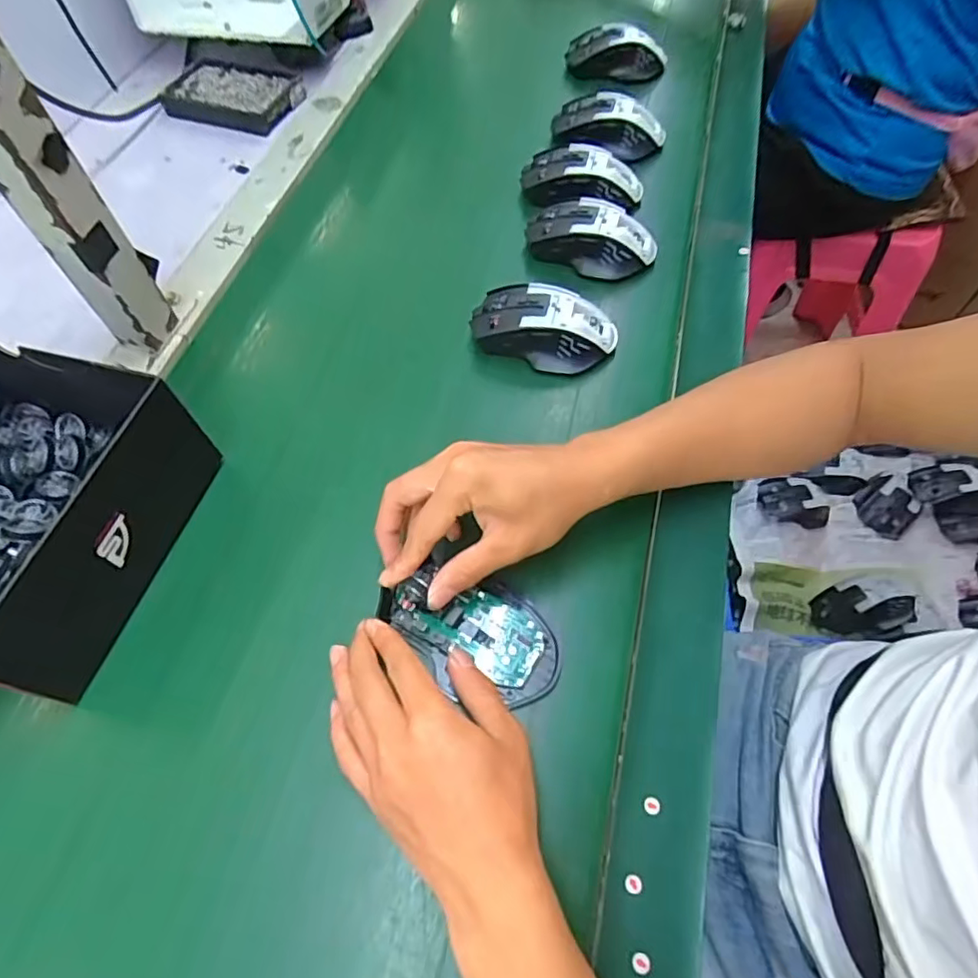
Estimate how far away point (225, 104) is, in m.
0.678
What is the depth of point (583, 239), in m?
0.518
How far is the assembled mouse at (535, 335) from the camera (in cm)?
48.2
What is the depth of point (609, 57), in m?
0.688
